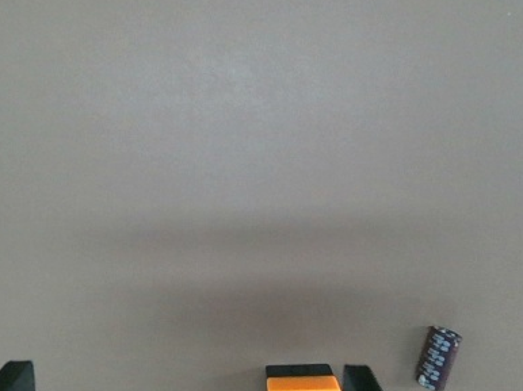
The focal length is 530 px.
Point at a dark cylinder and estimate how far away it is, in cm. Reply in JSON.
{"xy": [441, 357], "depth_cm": 54.2}
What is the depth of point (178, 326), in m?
0.571
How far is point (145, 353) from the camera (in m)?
0.575
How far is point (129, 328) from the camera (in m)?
0.573
